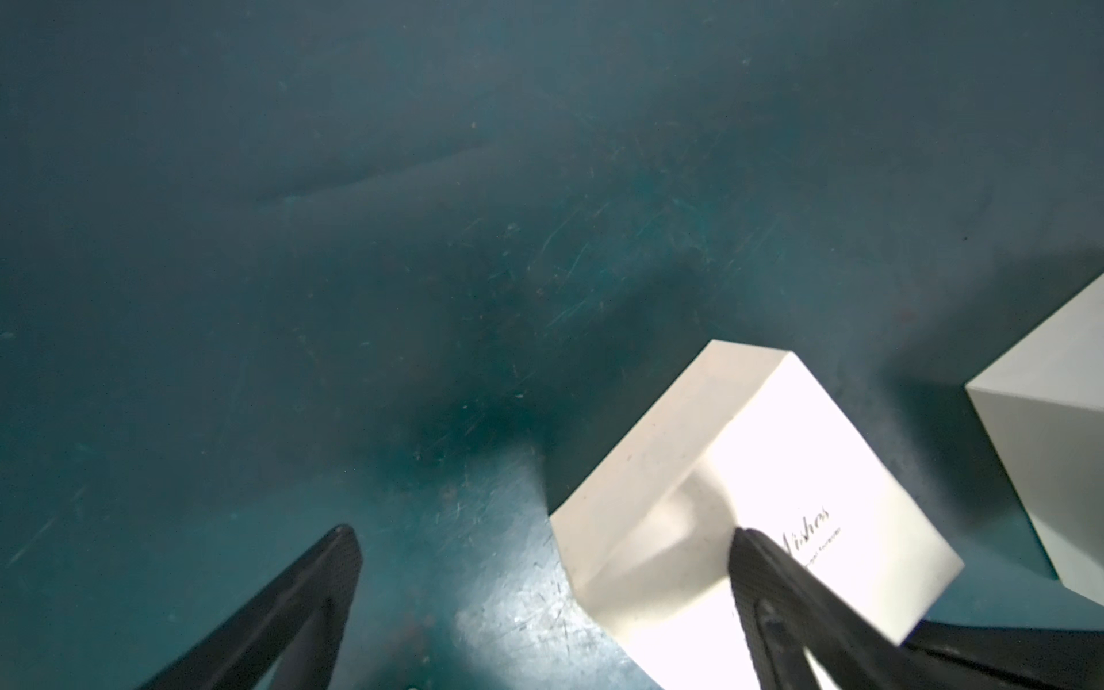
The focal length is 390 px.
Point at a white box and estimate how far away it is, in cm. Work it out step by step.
Pixel: (745, 451)
Opposite edges: (635, 660), (861, 437)
Size in the image = sqrt((861 - 635)^2 + (660 - 437)^2) = 317 px
Real size: about 7.6 cm
Depth = focal length * real size / size in the image = 390 * 7.6 / 317 = 9.4 cm
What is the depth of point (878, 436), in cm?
13.7
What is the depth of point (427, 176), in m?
0.11
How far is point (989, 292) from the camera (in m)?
0.14
